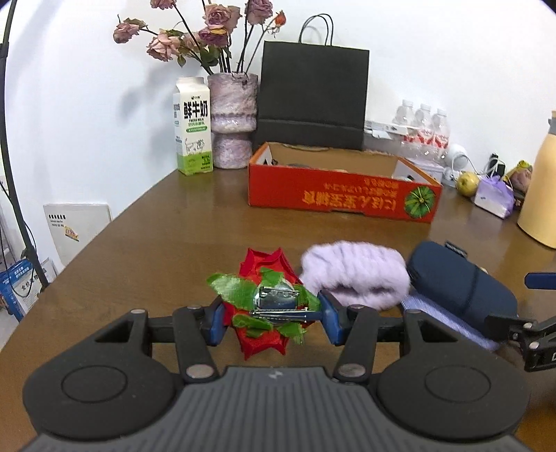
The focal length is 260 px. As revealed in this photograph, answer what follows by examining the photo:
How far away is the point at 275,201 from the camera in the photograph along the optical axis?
40.8cm

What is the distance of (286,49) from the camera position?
48.9cm

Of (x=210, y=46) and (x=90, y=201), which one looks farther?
(x=90, y=201)

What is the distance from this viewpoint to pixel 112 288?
22.7cm

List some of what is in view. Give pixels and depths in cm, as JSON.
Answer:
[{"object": "fluffy lilac towel roll", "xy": [354, 275], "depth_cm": 19.8}, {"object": "red fabric rose brooch", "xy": [264, 306], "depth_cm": 12.3}, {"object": "navy pouch", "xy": [459, 282], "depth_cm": 19.0}, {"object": "open red cardboard box", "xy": [341, 191], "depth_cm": 38.9}, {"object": "brown table", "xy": [156, 236], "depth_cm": 32.3}]

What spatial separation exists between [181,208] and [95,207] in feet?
2.133

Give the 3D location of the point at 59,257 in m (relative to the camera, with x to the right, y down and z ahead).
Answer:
(-1.047, 0.124, 0.920)

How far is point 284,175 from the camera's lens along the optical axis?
0.384 m

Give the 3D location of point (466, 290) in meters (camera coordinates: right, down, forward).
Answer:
(0.172, 0.054, 0.184)

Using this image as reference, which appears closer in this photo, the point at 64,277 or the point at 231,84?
the point at 64,277

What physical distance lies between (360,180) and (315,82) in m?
0.301

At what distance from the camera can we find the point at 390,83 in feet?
1.947

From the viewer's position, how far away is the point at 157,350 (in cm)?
17.0

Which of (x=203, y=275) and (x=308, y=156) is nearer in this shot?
(x=203, y=275)

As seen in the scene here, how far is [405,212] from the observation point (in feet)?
1.290

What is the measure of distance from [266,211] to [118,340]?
33.7 cm

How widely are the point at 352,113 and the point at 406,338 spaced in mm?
574

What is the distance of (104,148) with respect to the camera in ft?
2.302
